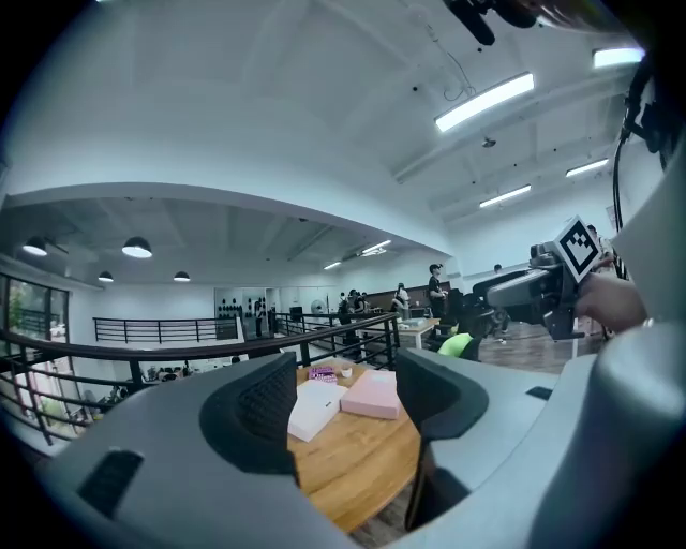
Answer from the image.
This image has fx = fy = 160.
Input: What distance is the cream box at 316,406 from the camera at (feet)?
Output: Roughly 1.7 feet
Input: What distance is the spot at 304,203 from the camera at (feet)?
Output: Roughly 4.7 feet
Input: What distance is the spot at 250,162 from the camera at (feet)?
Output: Roughly 3.8 feet
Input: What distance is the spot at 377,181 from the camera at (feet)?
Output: Roughly 7.9 feet
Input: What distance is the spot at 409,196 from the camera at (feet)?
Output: Roughly 10.2 feet
